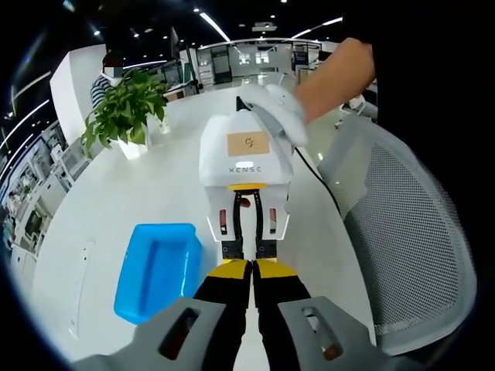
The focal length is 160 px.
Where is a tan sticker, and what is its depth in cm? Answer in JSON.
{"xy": [253, 142], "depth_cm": 9.6}
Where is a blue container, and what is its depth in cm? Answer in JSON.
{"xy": [162, 260], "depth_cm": 23.2}
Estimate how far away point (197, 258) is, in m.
0.225
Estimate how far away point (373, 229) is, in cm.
21.4
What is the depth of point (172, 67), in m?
3.990
